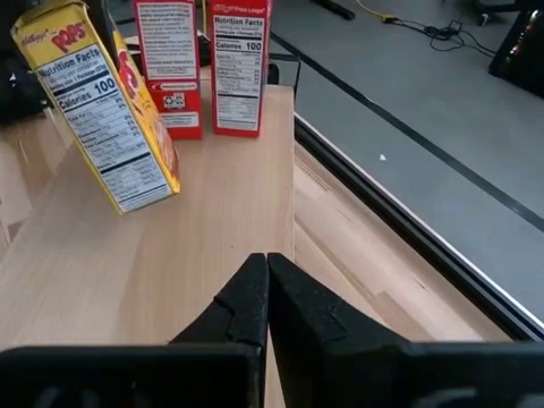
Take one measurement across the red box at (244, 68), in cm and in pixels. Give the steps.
True size ~ 4.2 cm
Opposite edges: (212, 68), (266, 68)
Apparent size = 266 - 212 = 54 px
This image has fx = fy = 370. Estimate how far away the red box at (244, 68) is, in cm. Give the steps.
Distance from the camera = focal length * true size / apparent size = 370 * 4.2 / 54 = 28.8 cm
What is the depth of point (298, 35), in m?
2.707
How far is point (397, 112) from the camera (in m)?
2.068
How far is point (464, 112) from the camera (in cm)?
208.4
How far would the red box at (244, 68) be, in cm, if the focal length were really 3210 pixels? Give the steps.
Distance from the camera = focal length * true size / apparent size = 3210 * 4.2 / 54 = 249.7 cm
